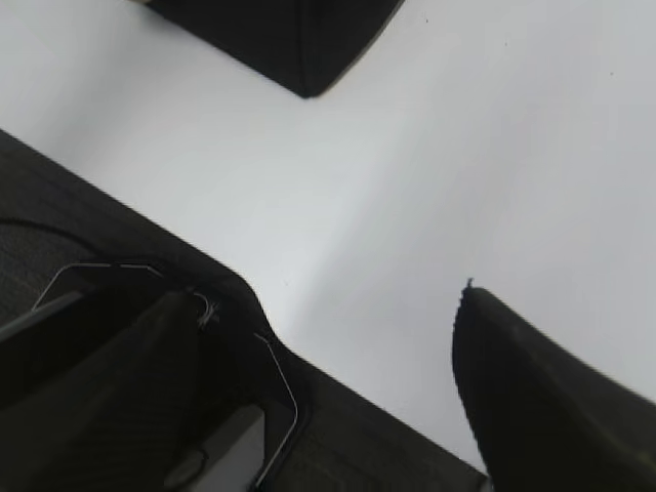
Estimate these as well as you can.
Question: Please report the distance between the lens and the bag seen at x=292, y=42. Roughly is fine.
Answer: 29 cm

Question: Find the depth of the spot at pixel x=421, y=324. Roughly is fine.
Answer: 33 cm

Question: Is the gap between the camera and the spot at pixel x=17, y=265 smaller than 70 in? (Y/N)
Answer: Y

